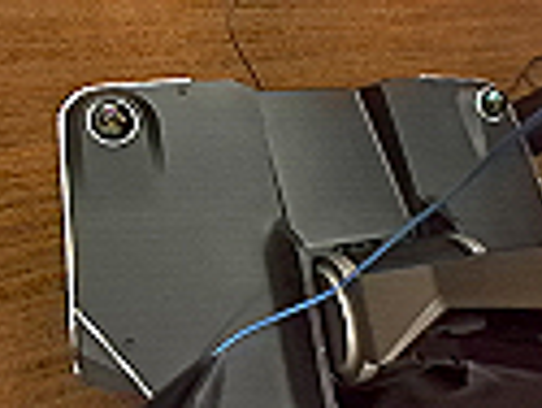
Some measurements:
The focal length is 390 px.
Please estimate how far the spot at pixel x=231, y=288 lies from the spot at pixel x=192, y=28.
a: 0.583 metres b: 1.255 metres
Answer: a
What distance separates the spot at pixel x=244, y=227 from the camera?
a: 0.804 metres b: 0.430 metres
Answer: b
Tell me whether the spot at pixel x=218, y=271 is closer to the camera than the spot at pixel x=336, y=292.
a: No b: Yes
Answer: a
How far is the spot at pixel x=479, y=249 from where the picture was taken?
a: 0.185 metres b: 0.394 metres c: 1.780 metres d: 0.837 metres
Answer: b
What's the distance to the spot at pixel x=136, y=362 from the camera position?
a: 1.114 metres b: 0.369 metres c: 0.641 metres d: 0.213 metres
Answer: b
